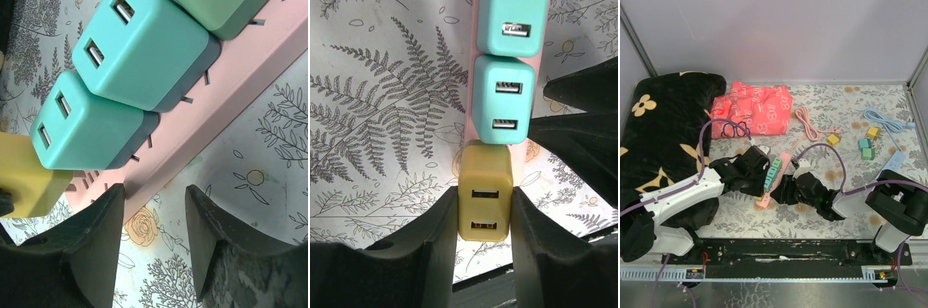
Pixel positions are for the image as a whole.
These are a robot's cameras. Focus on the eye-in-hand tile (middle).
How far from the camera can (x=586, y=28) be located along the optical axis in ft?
0.62

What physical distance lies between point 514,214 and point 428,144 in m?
0.12

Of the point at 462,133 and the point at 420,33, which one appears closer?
the point at 420,33

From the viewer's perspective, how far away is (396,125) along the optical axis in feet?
0.68

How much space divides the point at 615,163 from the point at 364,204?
0.621 feet

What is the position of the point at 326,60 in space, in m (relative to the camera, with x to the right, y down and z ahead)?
(-0.089, -0.061, 0.189)

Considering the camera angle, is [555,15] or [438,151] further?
[438,151]

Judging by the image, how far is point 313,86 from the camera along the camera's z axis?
0.638ft

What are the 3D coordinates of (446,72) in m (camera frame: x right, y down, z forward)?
(-0.012, -0.057, 0.195)

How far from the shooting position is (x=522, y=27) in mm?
118

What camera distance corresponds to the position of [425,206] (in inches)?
9.31

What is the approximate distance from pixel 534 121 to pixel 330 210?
0.18m

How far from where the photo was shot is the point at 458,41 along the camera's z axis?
188 millimetres

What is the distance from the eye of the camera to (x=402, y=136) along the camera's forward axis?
0.694ft

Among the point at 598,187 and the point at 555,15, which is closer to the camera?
the point at 598,187

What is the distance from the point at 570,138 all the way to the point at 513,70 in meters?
0.06

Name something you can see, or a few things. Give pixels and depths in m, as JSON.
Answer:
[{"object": "yellow plug", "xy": [484, 198], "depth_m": 0.128}]

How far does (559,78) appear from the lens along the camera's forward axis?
0.607ft
